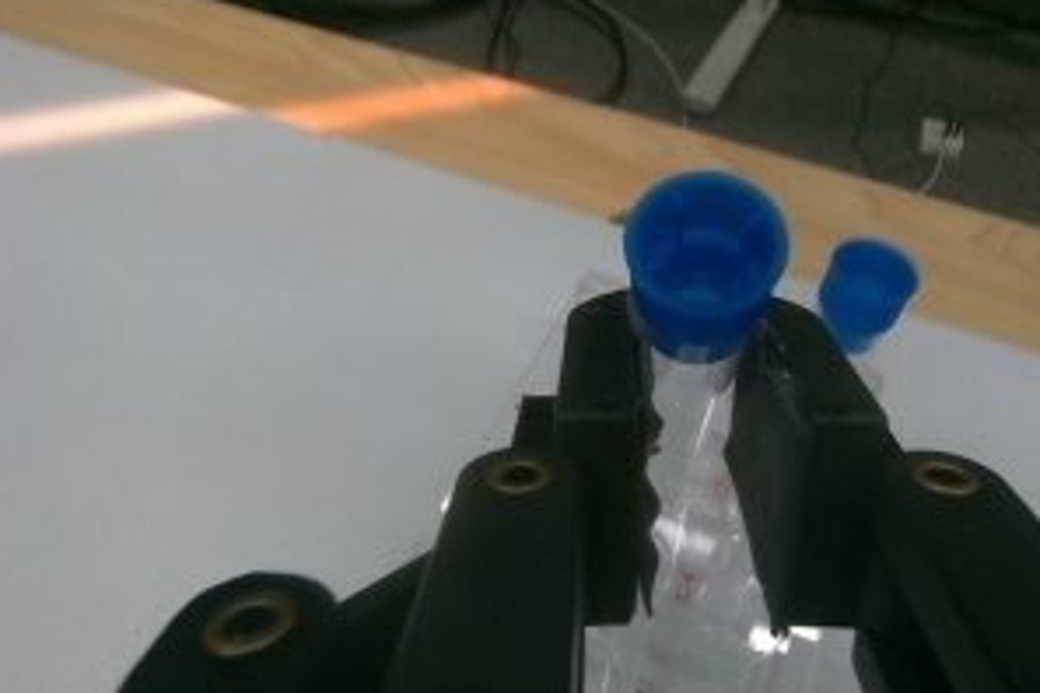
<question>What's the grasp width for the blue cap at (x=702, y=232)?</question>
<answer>About 1.3 cm.</answer>
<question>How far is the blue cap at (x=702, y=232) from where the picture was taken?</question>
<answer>About 6.9 cm.</answer>
